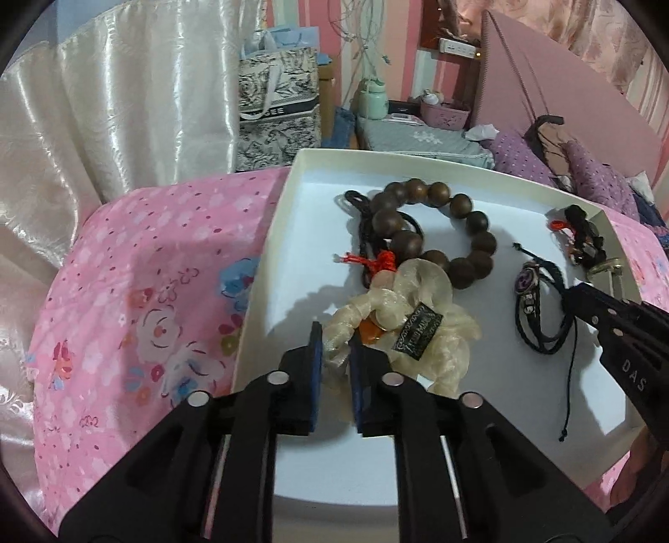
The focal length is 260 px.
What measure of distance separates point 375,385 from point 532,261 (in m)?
0.159

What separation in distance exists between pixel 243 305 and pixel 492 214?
0.205m

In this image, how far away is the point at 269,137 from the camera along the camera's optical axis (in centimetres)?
60.6

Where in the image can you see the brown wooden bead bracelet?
[434,233]

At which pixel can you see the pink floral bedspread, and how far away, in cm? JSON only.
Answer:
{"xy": [138, 318], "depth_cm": 13.6}

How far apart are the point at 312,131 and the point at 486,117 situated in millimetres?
720

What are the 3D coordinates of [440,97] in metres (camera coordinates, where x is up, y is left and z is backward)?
(0.688, -0.432, -0.820)

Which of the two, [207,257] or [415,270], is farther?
[207,257]

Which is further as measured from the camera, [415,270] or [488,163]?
[488,163]

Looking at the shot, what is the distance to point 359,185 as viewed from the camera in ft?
0.646

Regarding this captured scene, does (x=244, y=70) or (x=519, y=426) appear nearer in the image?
(x=519, y=426)

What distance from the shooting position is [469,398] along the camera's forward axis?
2.38 inches

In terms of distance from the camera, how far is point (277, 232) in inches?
5.67

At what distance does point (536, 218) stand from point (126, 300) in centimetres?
35.6

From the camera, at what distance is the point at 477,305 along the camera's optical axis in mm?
148

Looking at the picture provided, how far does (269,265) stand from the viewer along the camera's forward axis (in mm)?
134

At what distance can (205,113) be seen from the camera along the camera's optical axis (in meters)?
0.373

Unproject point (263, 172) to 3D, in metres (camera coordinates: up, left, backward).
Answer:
(0.084, 0.063, -0.216)

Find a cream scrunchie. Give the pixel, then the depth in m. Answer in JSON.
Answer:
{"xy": [402, 318], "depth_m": 0.120}

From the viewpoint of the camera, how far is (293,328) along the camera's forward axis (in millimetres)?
143

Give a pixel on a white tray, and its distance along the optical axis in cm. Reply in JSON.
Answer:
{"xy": [268, 258], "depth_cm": 13.2}
